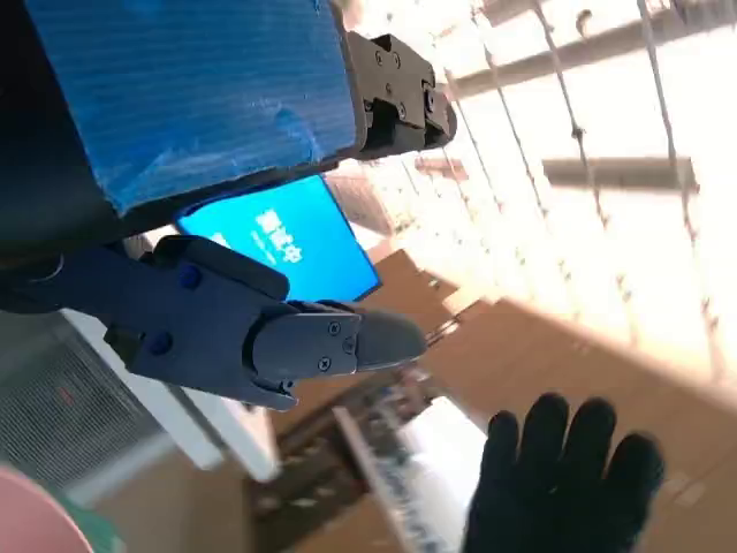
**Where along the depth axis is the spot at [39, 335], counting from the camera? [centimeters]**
108.0 centimeters

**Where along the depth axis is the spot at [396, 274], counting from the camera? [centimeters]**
265.3 centimeters

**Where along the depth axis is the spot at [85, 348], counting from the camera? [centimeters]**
112.2 centimeters

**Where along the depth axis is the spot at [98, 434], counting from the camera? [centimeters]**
113.4 centimeters

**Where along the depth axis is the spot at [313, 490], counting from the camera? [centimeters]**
227.5 centimeters

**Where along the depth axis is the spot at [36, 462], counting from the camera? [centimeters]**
108.6 centimeters

